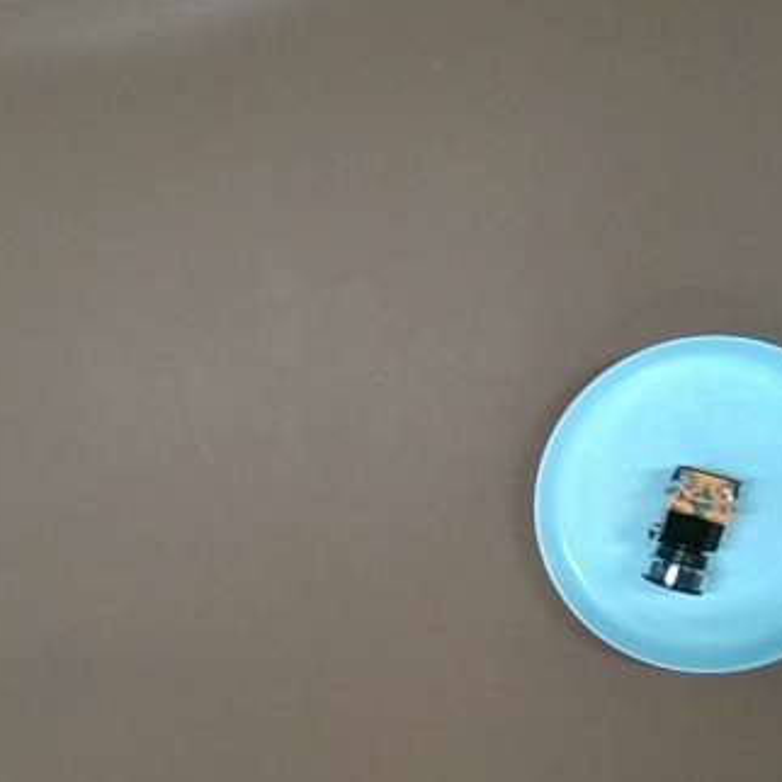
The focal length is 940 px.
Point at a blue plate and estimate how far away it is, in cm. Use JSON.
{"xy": [734, 406], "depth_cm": 51.5}
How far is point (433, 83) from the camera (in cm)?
53.8
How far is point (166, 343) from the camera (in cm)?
59.3
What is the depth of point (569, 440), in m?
0.533
